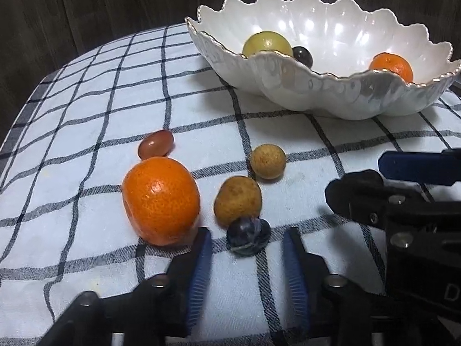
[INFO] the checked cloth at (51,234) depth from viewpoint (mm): 125
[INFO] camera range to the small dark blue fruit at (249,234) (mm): 114
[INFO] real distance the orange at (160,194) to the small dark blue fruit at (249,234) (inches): 1.7
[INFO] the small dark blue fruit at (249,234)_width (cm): 2.1
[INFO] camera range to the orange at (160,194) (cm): 10.6
